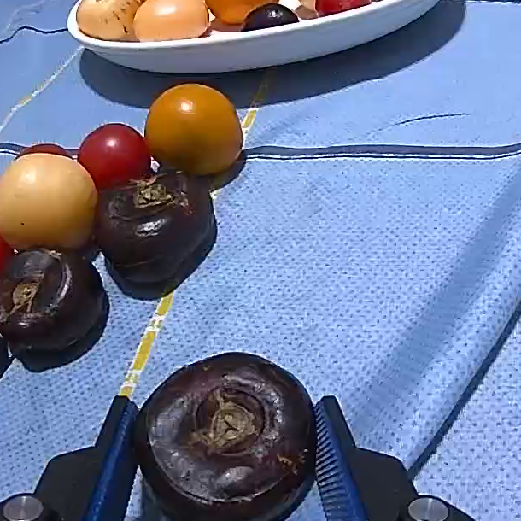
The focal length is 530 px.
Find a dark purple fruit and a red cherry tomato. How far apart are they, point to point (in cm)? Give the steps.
Dark purple fruit: pixel (224, 441), depth ≈ 10.9 cm
Red cherry tomato: pixel (115, 152), depth ≈ 20.2 cm
Difference across the image ≈ 9.5 cm
Depth difference = 20.2 − 10.9 = 9.3 cm
Distance = √(difference across the image² + depth difference²) = √(9.5² + 9.3²) = 13.3 cm
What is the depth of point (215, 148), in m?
0.197
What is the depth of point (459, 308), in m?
0.139
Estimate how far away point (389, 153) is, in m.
0.197
